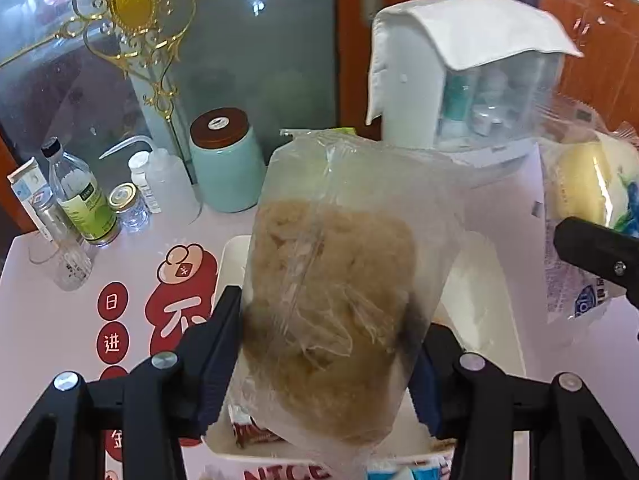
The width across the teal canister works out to 4 inches.
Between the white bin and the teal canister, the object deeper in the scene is the teal canister.
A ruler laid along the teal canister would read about 6 inches.
